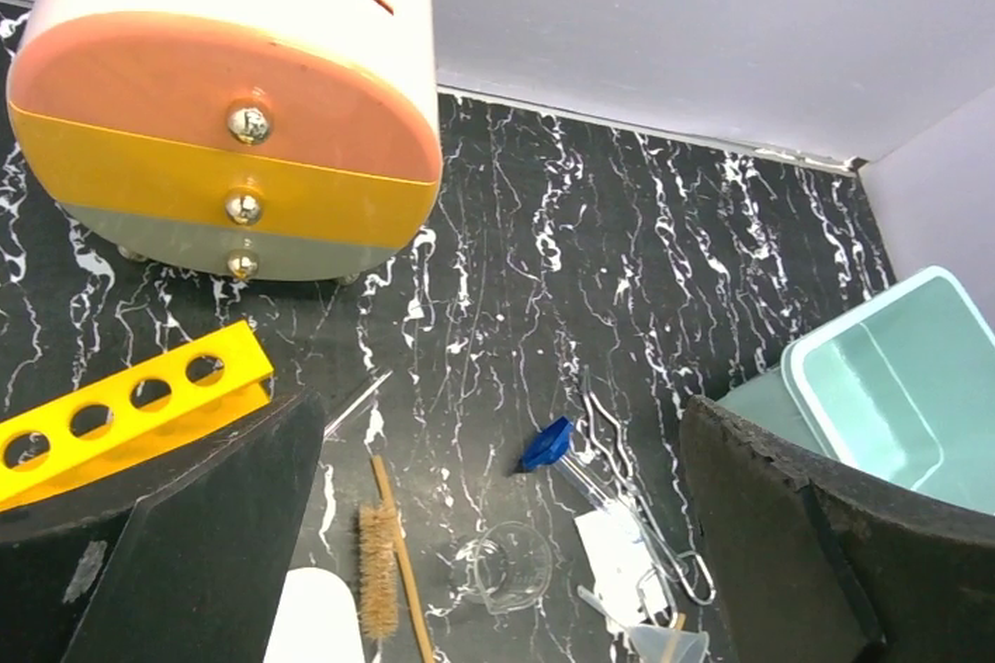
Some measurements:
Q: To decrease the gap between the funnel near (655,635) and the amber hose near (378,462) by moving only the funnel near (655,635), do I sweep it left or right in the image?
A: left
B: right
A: A
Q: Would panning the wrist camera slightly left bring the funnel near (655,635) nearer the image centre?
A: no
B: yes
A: A
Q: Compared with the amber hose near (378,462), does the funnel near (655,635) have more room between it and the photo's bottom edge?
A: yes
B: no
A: B
